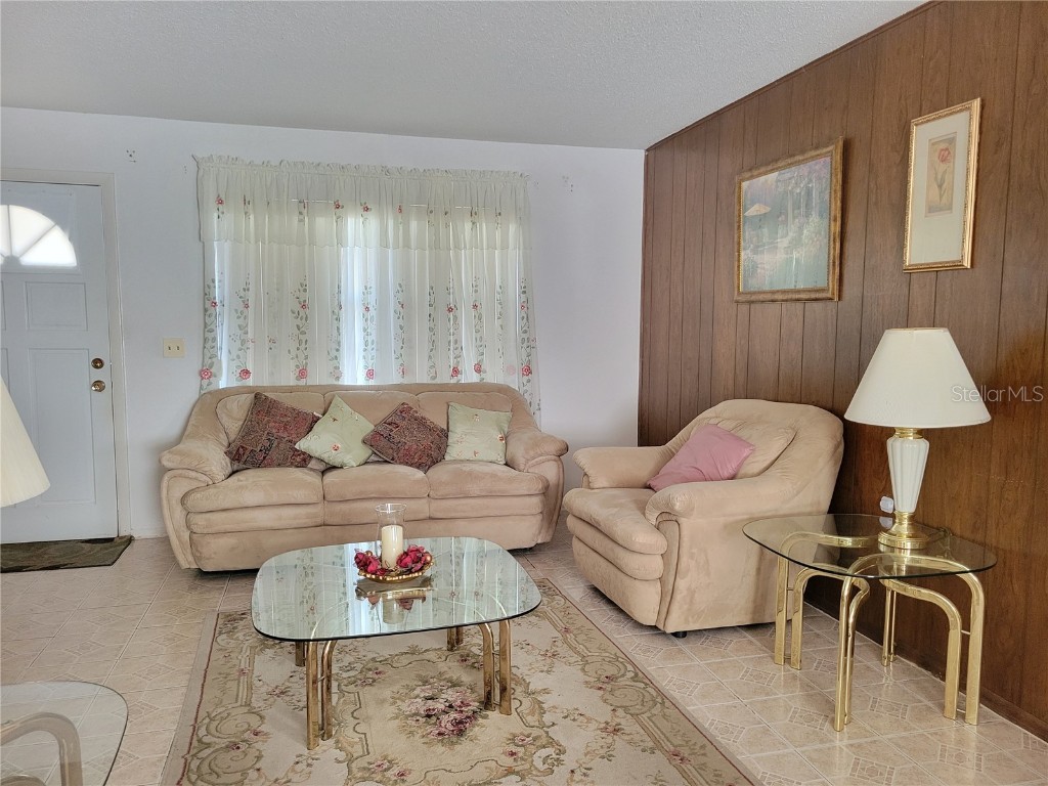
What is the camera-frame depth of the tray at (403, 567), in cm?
277.6
